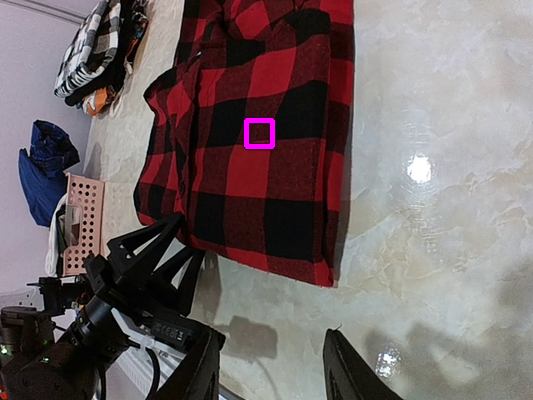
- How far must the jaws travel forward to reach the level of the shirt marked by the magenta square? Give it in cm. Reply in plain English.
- The shirt marked by the magenta square lies ahead of the gripper tips, along the gripper axis, by 14.8 cm.
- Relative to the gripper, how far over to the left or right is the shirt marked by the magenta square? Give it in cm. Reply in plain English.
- Centering the tool tip on the shirt marked by the magenta square calls for a sideways translation of 0.7 cm left.
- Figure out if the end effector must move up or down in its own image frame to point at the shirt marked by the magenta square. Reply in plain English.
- In the wrist camera frame, the gripper points at the shirt marked by the magenta square by going up.
